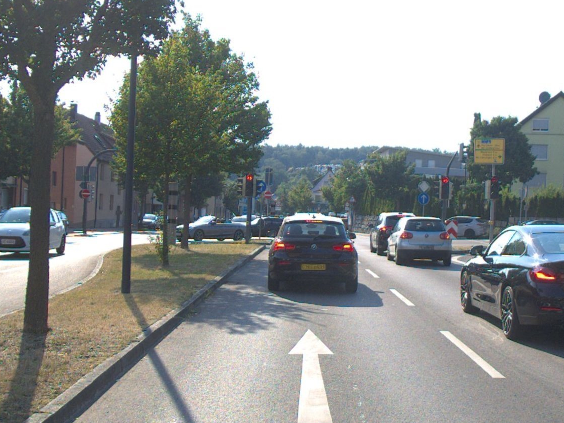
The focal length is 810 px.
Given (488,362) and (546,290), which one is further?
(546,290)

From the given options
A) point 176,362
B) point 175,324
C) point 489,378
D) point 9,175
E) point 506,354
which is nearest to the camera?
point 489,378

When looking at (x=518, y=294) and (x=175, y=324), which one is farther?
(x=175, y=324)

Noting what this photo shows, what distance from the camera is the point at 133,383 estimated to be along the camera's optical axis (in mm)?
7217

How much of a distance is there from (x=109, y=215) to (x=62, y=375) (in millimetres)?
73513

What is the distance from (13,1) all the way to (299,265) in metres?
8.15

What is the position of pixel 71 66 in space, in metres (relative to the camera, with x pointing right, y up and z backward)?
(-2.12, 1.39, -8.26)

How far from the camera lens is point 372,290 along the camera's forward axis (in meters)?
16.3

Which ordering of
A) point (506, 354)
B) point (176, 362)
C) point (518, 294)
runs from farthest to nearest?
point (518, 294) → point (506, 354) → point (176, 362)

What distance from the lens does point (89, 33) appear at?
28.9ft

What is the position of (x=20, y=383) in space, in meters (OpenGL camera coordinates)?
(-2.08, -1.31, -6.58)

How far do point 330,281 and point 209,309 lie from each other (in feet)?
11.5

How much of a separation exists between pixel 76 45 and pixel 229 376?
3867 millimetres

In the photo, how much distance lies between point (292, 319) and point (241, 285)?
17.9 feet

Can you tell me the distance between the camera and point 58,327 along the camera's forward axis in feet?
29.0

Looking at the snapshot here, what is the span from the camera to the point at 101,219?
7642cm

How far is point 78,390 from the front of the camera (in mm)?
6283

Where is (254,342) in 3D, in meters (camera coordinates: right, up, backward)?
(-0.31, -1.45, -9.40)

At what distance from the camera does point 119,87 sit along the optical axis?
19.4 metres

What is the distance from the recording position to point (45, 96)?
27.6ft

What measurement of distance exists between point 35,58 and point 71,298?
5.50m

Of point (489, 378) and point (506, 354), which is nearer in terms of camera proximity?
point (489, 378)

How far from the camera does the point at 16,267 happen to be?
21422 millimetres
